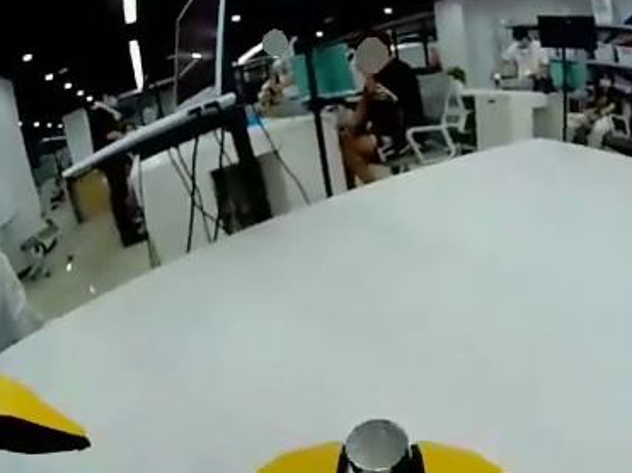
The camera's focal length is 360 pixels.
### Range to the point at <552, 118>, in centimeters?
296.1

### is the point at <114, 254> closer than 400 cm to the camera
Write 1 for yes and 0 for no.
1

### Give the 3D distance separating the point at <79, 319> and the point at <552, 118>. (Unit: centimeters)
394.2

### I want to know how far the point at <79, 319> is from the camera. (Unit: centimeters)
34.4

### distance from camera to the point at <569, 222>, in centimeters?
33.1

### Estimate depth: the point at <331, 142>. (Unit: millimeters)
1968

